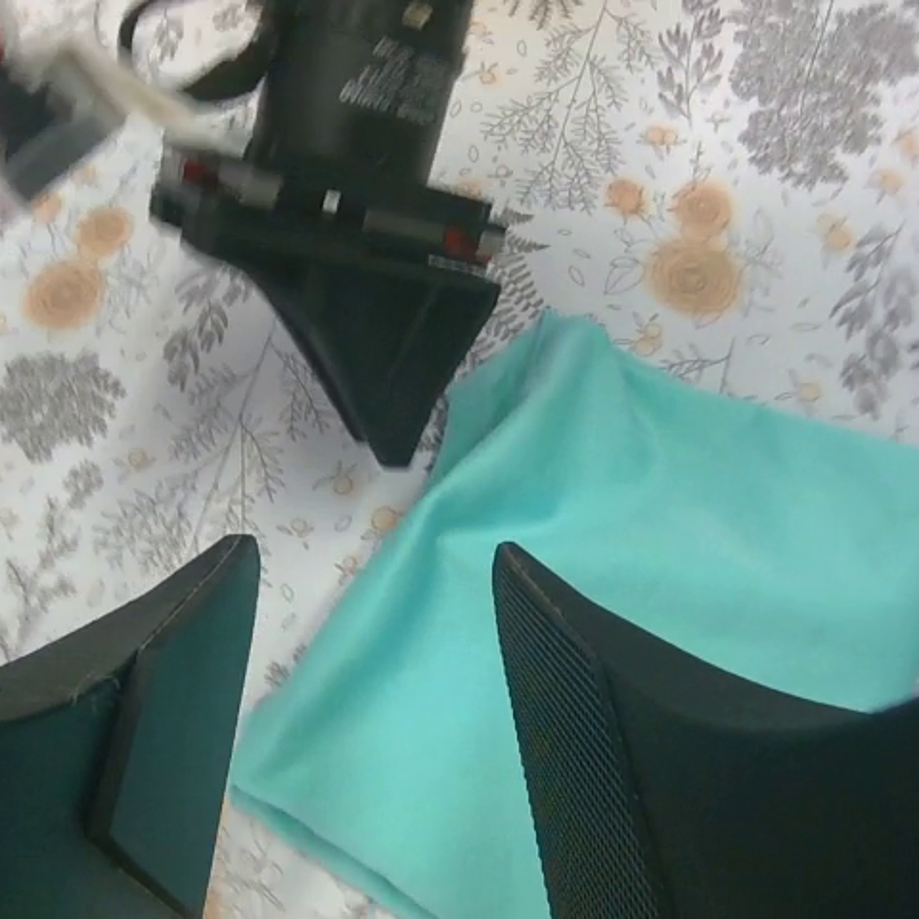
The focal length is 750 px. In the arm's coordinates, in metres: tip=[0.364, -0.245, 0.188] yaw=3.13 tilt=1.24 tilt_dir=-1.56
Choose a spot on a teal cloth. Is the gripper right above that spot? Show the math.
Teal cloth: at (770, 540)
Going straight down, the gripper lands at: (393, 649)
Gap right in the picture ≈ 0.141 m
Gap up in the picture ≈ 0.039 m
Picture right, in the arm's axes = (cos(yaw), sin(yaw)) = (cos(3.13), sin(3.13)) = (-1.000, 0.012)
Picture up, in the arm's axes = (-sin(yaw), cos(yaw)) = (-0.012, -1.000)
Move = gap right × picture right + gap up × picture up = 0.141 × (-1.000, 0.012) + 0.039 × (-0.012, -1.000) = (-0.141, -0.037) m
New position = tip + move = (0.364, -0.245) + (-0.141, -0.037) = (0.223, -0.282) m
Distance to move = √((-0.141)² + (-0.037)²) = 0.146 m
Lined up (within 0.02 m)? 0.146 ≥ 0.02, so no
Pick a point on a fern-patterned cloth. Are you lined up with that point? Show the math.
Fern-patterned cloth: at (35, 410)
Going straight down, the gripper lands at: (393, 649)
Gap right in the picture ≈ -0.172 m
Gap up in the picture ≈ 0.114 m
Picture right, in the arm's axes = (cos(yaw), sin(yaw)) = (cos(3.13), sin(3.13)) = (-1.000, 0.012)
Picture up, in the arm's axes = (-sin(yaw), cos(yaw)) = (-0.012, -1.000)
Move = gap right × picture right + gap up × picture up = -0.172 × (-1.000, 0.012) + 0.114 × (-0.012, -1.000) = (0.171, -0.116) m
New position = tip + move = (0.364, -0.245) + (0.171, -0.116) = (0.535, -0.361) m
Distance to move = √(0.171² + (-0.116)²) = 0.207 m
Lined up (within 0.02 m)? 0.207 ≥ 0.02, so no
